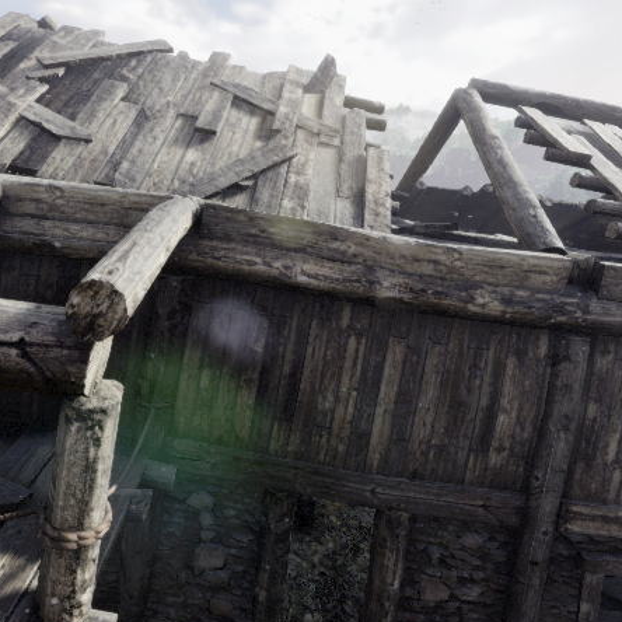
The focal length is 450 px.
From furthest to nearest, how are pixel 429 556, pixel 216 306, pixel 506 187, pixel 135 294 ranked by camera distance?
pixel 506 187 → pixel 429 556 → pixel 216 306 → pixel 135 294

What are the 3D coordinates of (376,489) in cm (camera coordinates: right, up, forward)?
(76, -215, 582)

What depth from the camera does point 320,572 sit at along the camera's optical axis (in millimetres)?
9043

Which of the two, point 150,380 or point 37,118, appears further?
point 37,118

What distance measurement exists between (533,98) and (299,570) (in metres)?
10.4

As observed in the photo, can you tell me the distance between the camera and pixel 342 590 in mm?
8826

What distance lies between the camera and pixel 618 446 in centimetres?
598

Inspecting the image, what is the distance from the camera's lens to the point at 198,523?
19.1 ft

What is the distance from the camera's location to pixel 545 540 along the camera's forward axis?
6.00 meters

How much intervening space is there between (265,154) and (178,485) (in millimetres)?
4728

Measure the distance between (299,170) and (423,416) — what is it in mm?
3887

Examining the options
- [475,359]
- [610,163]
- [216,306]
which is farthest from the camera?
[610,163]

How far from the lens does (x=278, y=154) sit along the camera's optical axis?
6.62m

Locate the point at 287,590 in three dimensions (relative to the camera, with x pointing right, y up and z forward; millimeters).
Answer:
(-468, -4920, 8490)

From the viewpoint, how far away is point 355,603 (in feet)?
28.4

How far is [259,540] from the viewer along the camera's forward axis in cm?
587

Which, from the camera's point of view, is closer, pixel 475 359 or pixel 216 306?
pixel 216 306

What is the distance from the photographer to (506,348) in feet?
18.6

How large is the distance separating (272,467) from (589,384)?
12.8 feet

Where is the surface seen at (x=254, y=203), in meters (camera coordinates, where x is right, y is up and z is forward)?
(-0.81, 1.52, 6.12)

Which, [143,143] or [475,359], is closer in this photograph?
[475,359]

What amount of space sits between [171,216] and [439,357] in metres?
3.52

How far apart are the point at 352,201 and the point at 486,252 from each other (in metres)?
2.10
